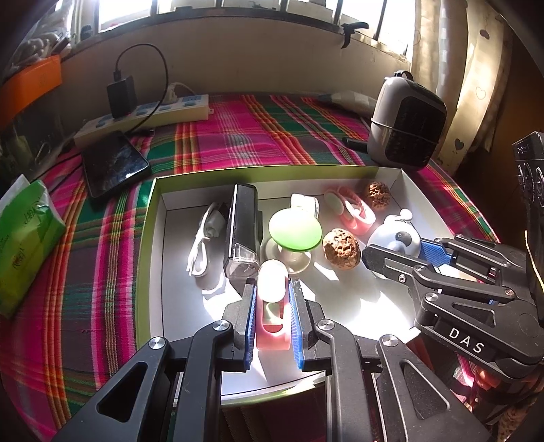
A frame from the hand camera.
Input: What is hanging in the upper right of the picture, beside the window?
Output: A light-coloured curtain
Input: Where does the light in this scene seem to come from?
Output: Bright windows at the back
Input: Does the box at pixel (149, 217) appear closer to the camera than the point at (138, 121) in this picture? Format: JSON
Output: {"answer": true}
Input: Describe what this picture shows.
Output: A black robotic gripper reaches into a green-rimmed box of small objects on a plaid cloth, with a few electronic items around it and windows behind.
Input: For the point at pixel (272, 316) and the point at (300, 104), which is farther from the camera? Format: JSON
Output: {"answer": "point at (300, 104)"}
